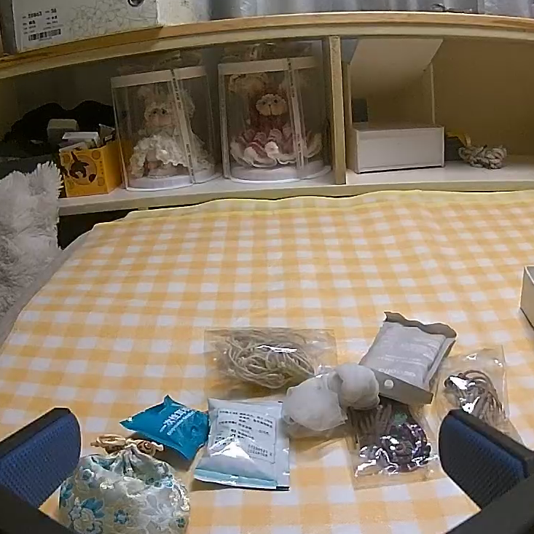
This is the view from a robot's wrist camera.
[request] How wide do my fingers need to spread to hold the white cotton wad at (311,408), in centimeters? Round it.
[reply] 4 cm
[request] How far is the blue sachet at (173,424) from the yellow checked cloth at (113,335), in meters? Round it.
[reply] 0.18 m
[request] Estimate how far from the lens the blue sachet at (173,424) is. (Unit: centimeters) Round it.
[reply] 41 cm
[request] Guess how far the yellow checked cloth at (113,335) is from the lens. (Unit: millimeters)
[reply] 551 mm
